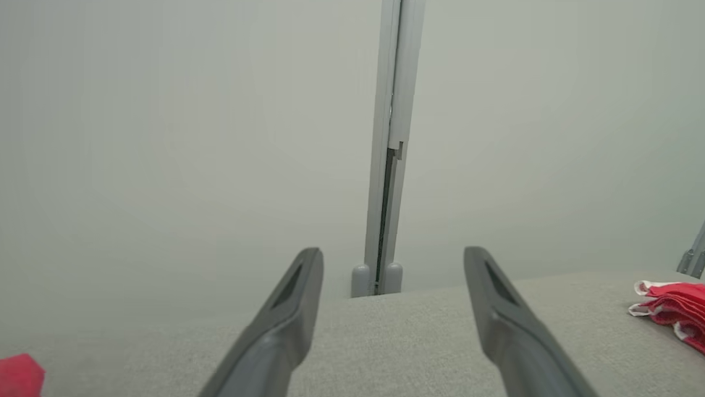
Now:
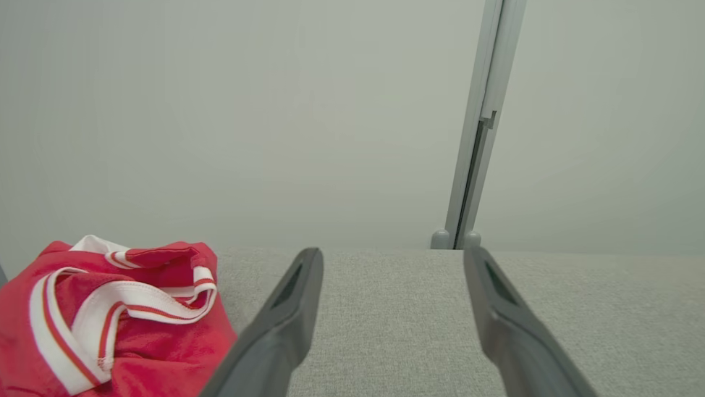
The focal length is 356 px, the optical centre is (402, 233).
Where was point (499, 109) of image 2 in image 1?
[405, 138]
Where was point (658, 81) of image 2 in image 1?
[553, 106]
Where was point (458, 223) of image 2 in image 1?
[378, 255]
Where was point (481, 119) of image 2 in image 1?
[389, 148]
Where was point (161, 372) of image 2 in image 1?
out of view
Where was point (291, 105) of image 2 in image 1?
[174, 145]
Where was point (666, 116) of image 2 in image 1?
[564, 137]
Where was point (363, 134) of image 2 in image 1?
[263, 172]
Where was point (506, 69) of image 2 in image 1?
[409, 99]
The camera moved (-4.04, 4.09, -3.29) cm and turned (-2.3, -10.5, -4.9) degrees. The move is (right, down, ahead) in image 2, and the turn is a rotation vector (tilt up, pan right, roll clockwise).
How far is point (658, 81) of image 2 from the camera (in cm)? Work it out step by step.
Match in image 1: (553, 106)
Lens distortion: too large to triangulate
Depth ≈ 68.3 cm
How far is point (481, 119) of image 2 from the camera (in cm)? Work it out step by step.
Match in image 1: (389, 148)
Lens distortion: small
Without the rotation = (389, 148) rotated by (2.3, 10.5, 4.9) degrees = (463, 134)
Parallax in x = 463 − 481 = -18 px
Pixels from centre = 463 − 402 = 61 px
Depth = (focal length × move right − pixels from centre × move ahead) ÷ parallax = (356 × (-4.04) − 61 × (-3.29)) ÷ (-18) = (-1438.24 − (-200.69)) ÷ (-18) = -1237.55 ÷ (-18) = 68.8 cm
